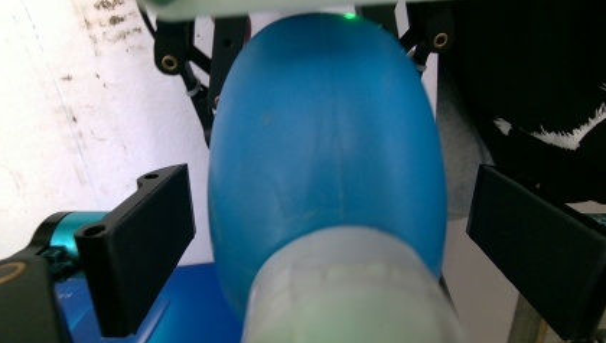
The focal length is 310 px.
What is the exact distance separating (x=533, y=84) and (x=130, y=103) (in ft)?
1.159

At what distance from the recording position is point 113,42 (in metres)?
0.233

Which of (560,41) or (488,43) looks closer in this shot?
(560,41)

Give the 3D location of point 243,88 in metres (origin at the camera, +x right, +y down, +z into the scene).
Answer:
(-0.015, -0.020, 0.077)

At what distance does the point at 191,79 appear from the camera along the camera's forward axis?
0.158 metres

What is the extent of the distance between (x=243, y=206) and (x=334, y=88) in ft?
0.128

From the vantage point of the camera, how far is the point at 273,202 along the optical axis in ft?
0.268

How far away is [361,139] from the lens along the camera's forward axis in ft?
0.226

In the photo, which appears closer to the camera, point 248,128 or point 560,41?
point 248,128

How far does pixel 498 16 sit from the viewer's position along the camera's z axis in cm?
29.6

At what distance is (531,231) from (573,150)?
0.283 metres

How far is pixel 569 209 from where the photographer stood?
0.070 meters

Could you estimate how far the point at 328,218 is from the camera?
72 mm

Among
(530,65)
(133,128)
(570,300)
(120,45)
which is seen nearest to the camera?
(570,300)

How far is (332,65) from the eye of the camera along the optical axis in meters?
0.079

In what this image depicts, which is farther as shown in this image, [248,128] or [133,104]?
[133,104]

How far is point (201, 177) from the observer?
10.63 inches

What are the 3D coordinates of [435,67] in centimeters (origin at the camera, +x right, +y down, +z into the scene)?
(10.5, -8.3, 24.8)

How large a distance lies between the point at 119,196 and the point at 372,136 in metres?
0.271

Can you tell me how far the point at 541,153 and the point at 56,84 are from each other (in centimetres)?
45.2

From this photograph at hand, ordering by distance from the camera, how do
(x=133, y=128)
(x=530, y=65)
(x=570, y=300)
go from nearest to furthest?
(x=570, y=300) < (x=133, y=128) < (x=530, y=65)

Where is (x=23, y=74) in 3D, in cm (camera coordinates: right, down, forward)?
(-21.4, -7.5, 23.8)
